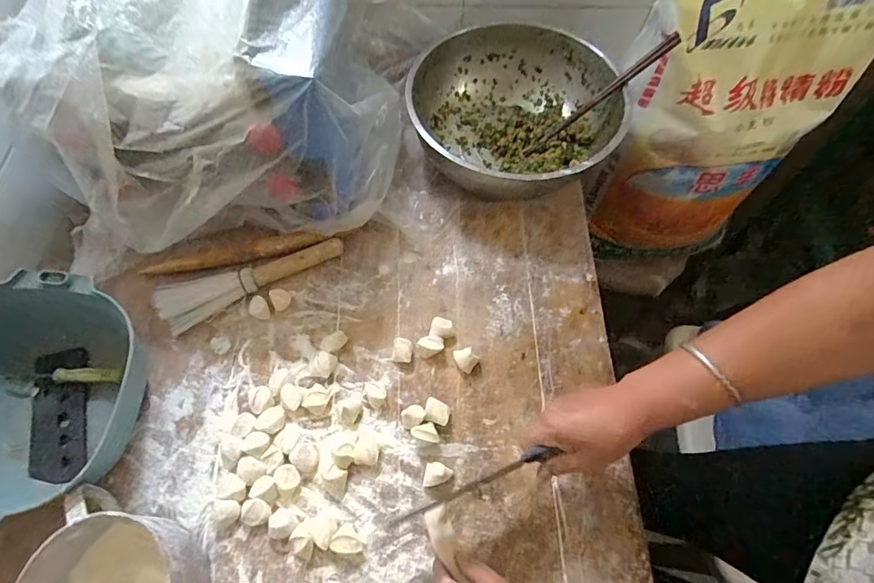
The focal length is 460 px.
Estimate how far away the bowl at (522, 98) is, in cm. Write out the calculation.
Edge pixels: (406, 111), (629, 111)
Physical span: about 33.4 cm
Span in the image = 629 - 406 = 223 px
Depth = focal length * physical span / span in the image = 460 * 33.4 / 223 = 68.9 cm
